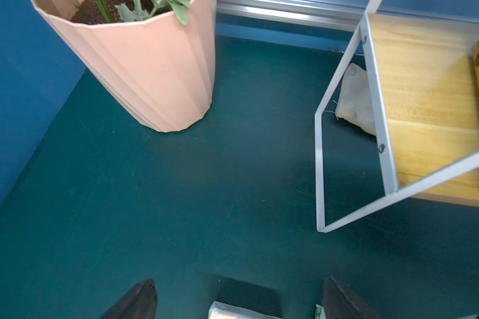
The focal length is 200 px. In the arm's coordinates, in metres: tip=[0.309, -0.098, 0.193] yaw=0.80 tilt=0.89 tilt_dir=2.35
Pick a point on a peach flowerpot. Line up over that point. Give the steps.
Peach flowerpot: pixel (151, 59)
Spot straight below the gripper: (235, 266)
Error right in the image ≈ -0.089 m
Error up in the image ≈ 0.184 m
Image right, in the arm's axes = (cos(yaw), sin(yaw)) = (cos(0.80), sin(0.80)) = (0.697, 0.717)
Image up, in the arm's axes = (-sin(yaw), cos(yaw)) = (-0.717, 0.697)
Move = error right * image right + error up * image up = -0.089 * (0.697, 0.717) + 0.184 * (-0.717, 0.697) = (-0.194, 0.064) m
Target = tip + move = (0.309, -0.098) + (-0.194, 0.064) = (0.115, -0.034) m
Distance to move = sqrt((-0.194)^2 + 0.064^2) = 0.204 m
Lined up already (within 0.02 m)? 0.204 >= 0.02, so no
